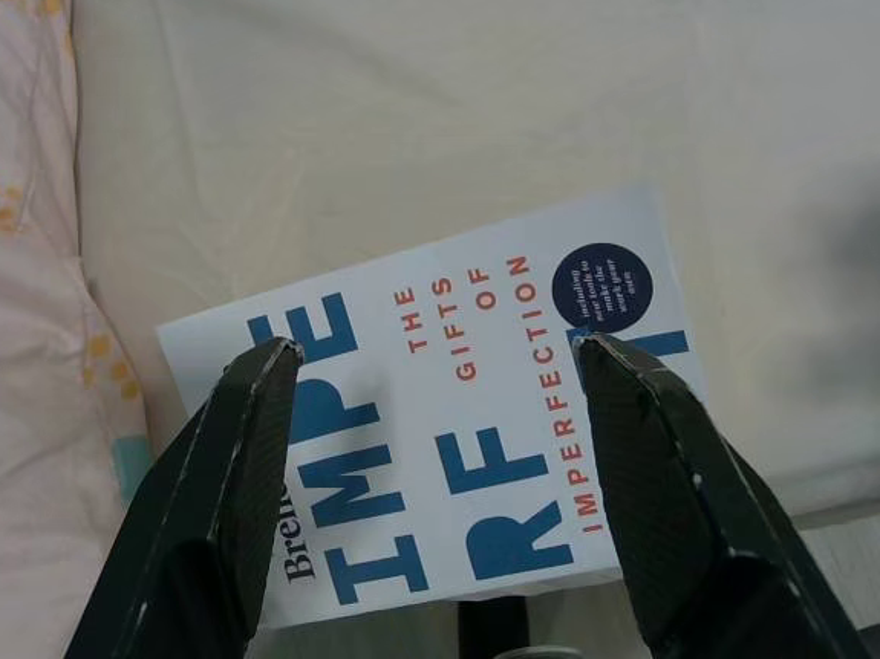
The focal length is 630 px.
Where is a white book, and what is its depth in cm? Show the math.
Position in the image: (461, 431)
Endpoints: (402, 252), (498, 590)
Apparent size = sqrt((498 - 402)^2 + (590 - 252)^2) = 351 px
Physical size: about 14.1 cm
Distance = focal length * physical size / apparent size = 630 * 14.1 / 351 = 25.3 cm
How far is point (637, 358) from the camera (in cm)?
9.6
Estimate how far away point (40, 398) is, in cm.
25.8
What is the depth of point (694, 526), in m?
0.072
